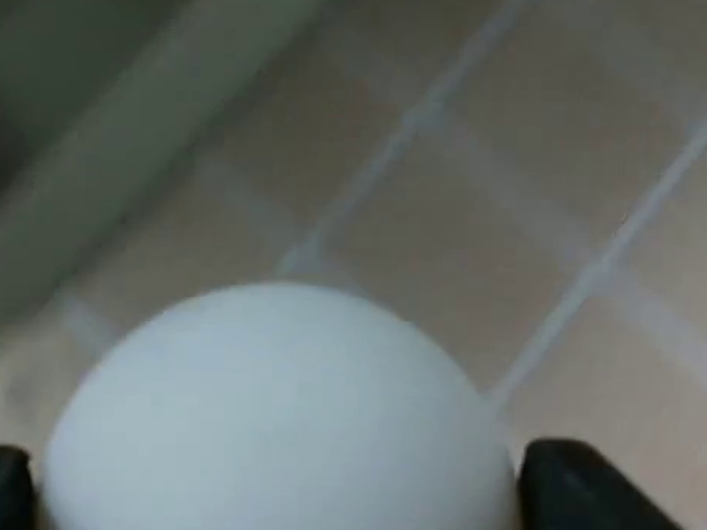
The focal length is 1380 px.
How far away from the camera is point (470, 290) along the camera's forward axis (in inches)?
11.10

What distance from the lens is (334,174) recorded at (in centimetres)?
28.1

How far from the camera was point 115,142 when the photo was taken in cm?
18.1

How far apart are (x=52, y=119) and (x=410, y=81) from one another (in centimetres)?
7.4

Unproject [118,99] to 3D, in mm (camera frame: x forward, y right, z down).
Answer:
(182, -31, -22)

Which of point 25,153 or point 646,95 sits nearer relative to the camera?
point 25,153

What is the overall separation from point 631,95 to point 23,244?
15.6 cm

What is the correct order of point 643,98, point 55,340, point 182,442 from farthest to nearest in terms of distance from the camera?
point 643,98 → point 55,340 → point 182,442

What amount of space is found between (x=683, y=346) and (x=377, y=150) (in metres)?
0.073

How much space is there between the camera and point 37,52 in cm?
27.3

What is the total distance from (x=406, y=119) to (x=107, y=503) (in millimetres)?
200

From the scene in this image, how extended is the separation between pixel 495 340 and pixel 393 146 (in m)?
0.044

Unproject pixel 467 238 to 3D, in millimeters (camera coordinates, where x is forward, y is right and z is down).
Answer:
(283, 23, -5)

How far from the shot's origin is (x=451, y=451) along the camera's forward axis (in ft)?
0.323

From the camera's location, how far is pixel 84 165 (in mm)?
180

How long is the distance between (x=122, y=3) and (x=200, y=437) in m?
0.200

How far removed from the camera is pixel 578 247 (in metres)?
0.286

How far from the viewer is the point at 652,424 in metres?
0.283

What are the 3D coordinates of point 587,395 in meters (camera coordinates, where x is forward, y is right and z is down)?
(0.282, 0.046, 0.026)

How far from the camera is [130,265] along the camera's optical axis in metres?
0.273

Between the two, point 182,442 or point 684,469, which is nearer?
point 182,442

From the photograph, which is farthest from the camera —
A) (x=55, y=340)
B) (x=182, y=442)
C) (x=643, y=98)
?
(x=643, y=98)
